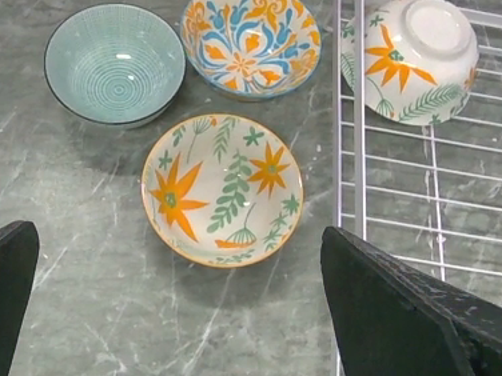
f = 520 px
To put the teal bowl at (116, 59) dead centre, is aiming the camera a bit more to the right the correct fix?
No.
Should someone behind the camera, looking the same way, grab the teal bowl at (116, 59) with their right or left hand if they want to reach across their body?
Right.
